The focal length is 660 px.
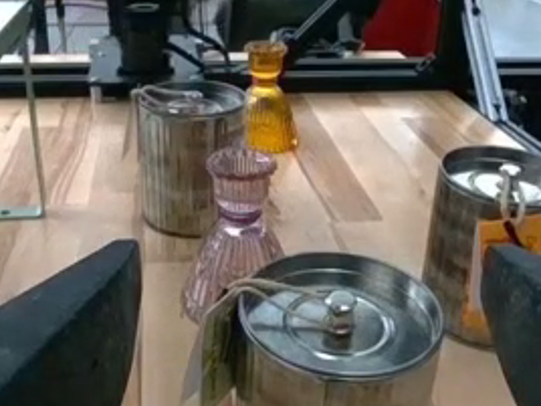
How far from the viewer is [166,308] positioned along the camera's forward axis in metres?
0.407

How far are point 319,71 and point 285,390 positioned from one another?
0.605m

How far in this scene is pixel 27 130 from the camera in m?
0.650

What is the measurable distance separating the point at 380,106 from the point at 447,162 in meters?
0.383

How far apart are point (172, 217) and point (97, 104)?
0.303m

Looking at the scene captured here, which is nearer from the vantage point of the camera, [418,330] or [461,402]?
[418,330]

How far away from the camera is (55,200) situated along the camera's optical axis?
0.522 metres

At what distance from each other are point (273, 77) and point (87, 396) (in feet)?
1.869

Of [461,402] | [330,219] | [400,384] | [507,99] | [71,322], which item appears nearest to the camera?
[71,322]

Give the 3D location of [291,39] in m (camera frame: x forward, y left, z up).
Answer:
(0.764, -0.025, 0.193)

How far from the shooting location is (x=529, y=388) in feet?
0.311

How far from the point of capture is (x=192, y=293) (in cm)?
40.4

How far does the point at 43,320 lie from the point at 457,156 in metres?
0.343

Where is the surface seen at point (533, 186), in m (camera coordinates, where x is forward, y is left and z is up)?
(0.369, -0.148, 0.009)

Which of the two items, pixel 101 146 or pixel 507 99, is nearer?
pixel 101 146

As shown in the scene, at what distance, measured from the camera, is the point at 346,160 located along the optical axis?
613 mm

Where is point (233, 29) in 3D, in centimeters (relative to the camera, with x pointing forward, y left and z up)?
(47.6, 2.8, 12.8)

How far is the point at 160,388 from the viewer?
349mm

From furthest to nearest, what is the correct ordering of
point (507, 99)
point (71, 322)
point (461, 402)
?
1. point (507, 99)
2. point (461, 402)
3. point (71, 322)

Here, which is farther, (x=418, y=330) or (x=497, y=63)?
(x=497, y=63)

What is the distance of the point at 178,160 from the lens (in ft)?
1.496

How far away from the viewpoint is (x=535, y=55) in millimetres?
868

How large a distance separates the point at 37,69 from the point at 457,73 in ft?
1.686
